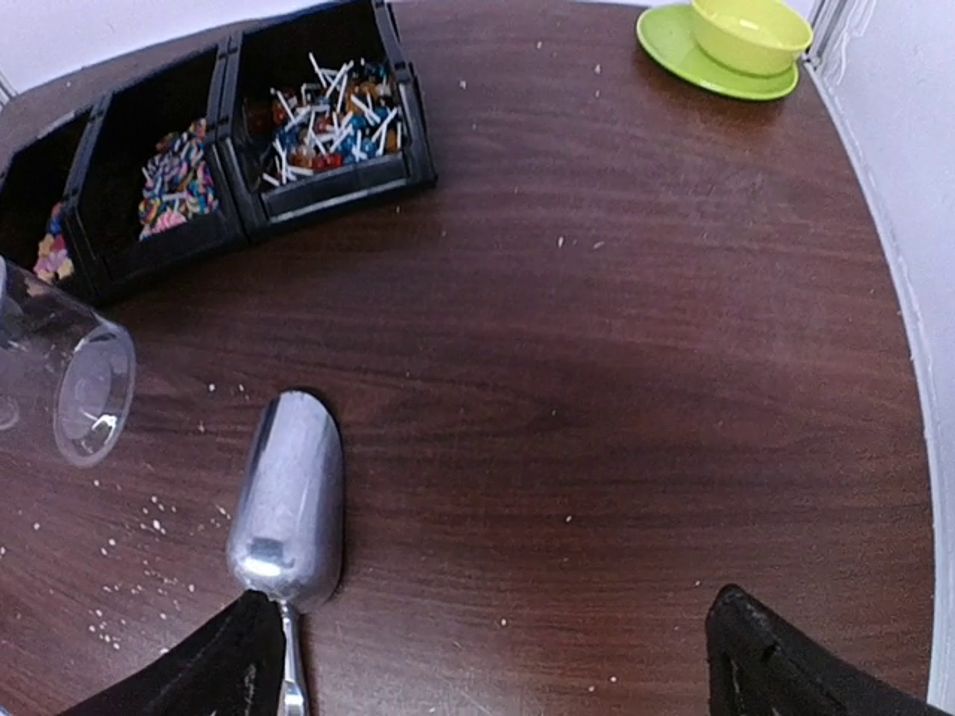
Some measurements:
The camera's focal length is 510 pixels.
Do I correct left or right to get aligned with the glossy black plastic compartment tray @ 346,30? Left, that's it.
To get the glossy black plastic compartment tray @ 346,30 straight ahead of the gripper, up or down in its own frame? In the end effector's frame, the vertical direction toward the glossy black plastic compartment tray @ 346,30 is up.
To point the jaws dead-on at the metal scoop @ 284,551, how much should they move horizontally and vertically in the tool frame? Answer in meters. Aligning the claw with the metal scoop @ 284,551 in the tool frame takes 0.094 m to the left and 0.079 m down.
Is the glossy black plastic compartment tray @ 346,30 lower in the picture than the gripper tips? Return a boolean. False.
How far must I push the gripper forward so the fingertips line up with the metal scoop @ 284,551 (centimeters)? Looks like 9.2 cm.
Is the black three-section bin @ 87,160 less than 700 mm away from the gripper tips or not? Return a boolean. true
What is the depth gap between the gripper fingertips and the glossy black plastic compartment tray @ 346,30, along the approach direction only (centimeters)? The glossy black plastic compartment tray @ 346,30: 33.7 cm.
